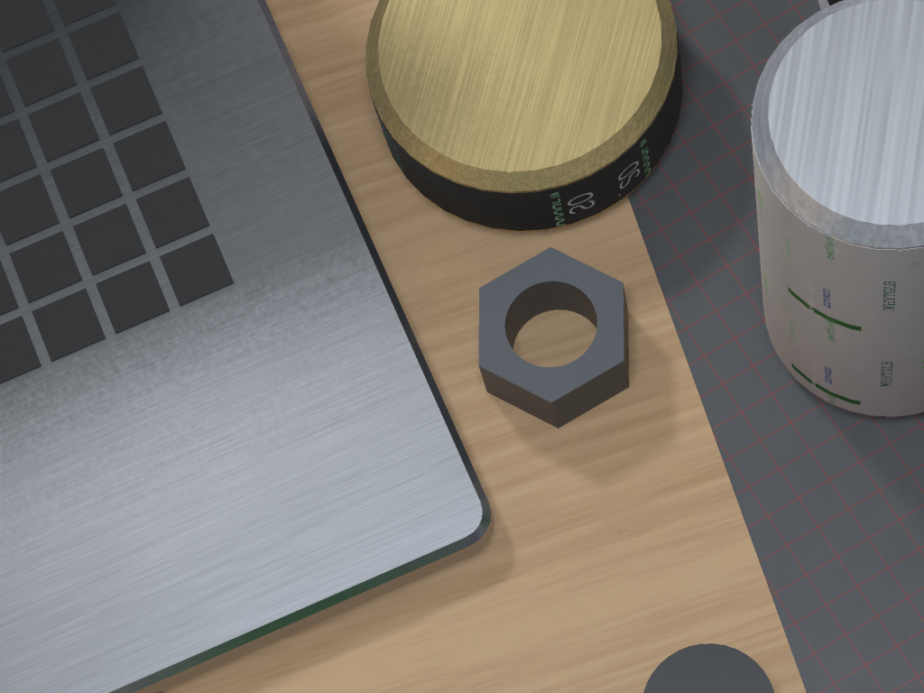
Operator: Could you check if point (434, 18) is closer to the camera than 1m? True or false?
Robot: true
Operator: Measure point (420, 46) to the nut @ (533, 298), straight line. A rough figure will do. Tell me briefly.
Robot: It comes to 0.08m.
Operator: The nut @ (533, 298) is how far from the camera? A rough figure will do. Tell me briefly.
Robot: Its depth is about 0.81m.
